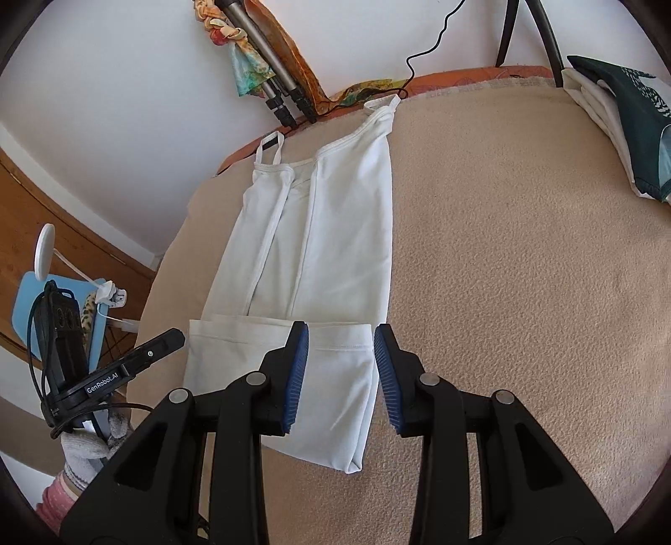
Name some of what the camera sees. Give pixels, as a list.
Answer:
- blue chair (29, 302)

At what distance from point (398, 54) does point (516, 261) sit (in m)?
0.379

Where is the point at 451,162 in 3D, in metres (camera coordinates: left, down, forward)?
(-0.108, -0.095, 0.210)

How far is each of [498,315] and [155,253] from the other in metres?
1.783

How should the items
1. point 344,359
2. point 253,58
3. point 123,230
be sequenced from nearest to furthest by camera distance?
point 344,359 < point 253,58 < point 123,230

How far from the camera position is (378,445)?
0.129m

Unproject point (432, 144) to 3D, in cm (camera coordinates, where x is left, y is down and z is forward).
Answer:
(-9.9, -12.2, 23.3)

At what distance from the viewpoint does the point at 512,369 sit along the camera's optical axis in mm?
116

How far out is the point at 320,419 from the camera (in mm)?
155

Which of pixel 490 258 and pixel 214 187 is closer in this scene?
pixel 490 258

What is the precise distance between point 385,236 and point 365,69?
13.57 inches

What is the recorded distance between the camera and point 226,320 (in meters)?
0.223

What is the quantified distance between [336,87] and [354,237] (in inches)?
13.58

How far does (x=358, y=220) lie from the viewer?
224 millimetres

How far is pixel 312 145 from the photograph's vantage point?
346 mm

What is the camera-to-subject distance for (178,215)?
90.2 cm

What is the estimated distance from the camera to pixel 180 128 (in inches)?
19.89

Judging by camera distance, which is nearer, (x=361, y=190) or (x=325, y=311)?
(x=325, y=311)
